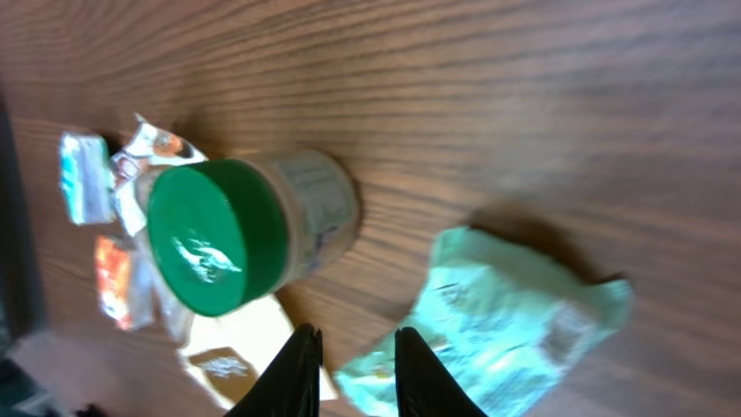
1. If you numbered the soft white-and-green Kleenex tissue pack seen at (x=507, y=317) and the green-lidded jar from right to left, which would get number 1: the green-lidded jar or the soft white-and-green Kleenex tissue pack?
the soft white-and-green Kleenex tissue pack
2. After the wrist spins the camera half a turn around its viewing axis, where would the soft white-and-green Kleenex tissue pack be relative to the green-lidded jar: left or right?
left
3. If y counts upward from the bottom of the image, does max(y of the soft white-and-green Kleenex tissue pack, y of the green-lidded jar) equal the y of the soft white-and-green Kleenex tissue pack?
no
